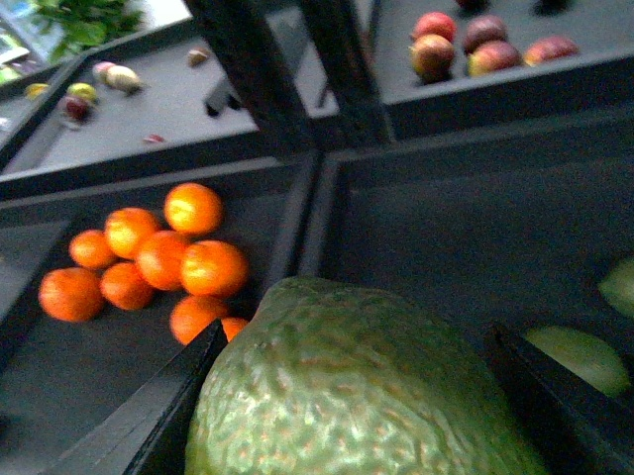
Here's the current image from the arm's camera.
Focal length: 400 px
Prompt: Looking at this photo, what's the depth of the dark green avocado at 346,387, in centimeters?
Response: 6.1 cm

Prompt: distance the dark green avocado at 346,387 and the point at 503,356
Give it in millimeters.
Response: 42 mm

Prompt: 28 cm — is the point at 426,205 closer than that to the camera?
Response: No

